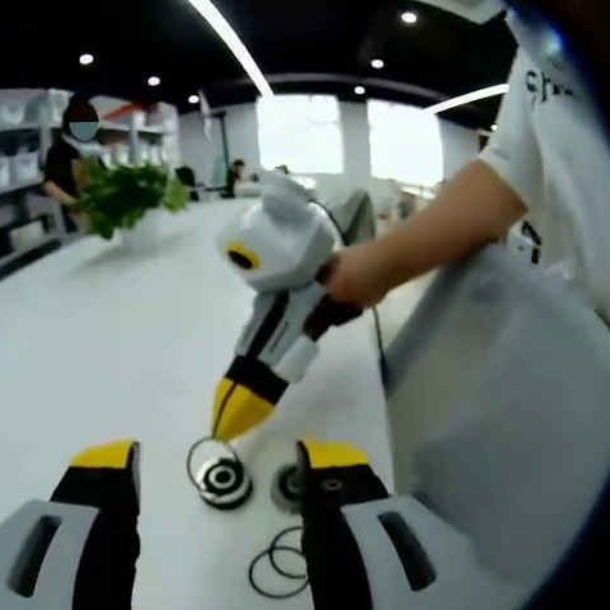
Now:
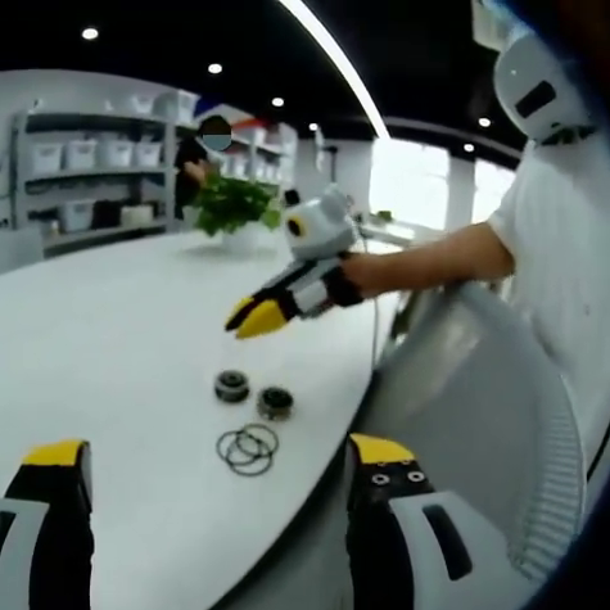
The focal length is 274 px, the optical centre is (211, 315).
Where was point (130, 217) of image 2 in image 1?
[21, 239]
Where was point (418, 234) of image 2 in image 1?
[319, 182]
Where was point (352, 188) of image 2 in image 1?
[242, 151]
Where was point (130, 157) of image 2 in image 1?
[8, 174]
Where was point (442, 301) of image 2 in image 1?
[450, 268]
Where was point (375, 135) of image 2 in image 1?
[259, 95]
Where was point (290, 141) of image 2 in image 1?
[171, 118]
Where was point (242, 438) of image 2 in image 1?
[276, 557]
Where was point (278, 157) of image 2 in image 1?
[160, 136]
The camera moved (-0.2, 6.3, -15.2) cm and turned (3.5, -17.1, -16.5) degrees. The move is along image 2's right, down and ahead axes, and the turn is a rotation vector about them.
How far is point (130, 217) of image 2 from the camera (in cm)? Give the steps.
Same point in image 1: (21, 239)
Lens distortion: too large to triangulate
Depth by eye ≈ 245.3 cm
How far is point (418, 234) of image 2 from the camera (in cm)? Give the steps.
Same point in image 1: (319, 182)
Lens distortion: too large to triangulate
Depth by eye ≈ 371.3 cm
